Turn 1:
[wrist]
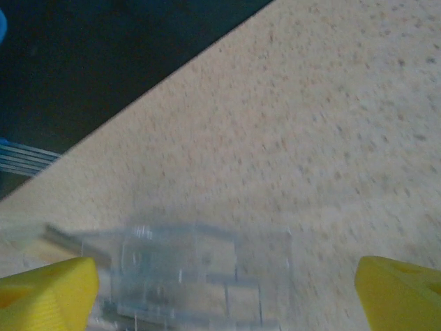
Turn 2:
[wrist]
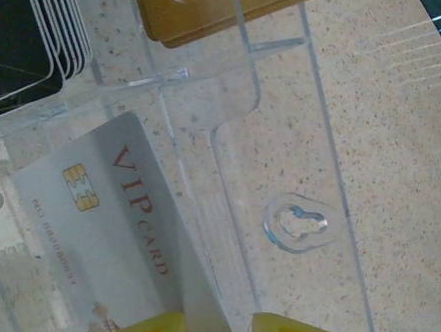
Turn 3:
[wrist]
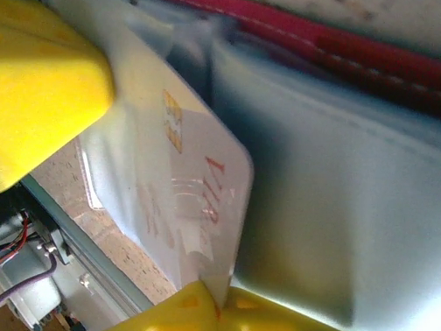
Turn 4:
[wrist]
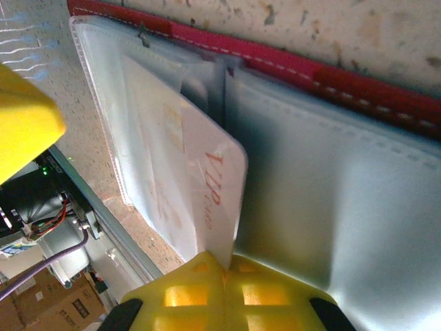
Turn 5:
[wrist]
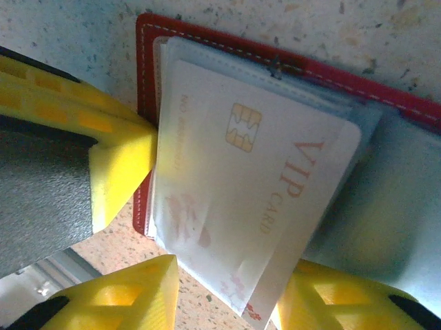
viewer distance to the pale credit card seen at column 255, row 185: 7.4 centimetres
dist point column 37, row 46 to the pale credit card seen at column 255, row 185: 12.7 centimetres
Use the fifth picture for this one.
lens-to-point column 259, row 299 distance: 8.9 centimetres
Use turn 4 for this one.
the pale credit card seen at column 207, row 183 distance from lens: 6.9 centimetres
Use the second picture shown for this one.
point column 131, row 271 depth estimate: 9.3 centimetres
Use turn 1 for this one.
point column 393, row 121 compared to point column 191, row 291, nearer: Point column 393, row 121
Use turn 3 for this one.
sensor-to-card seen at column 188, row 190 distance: 7.3 centimetres
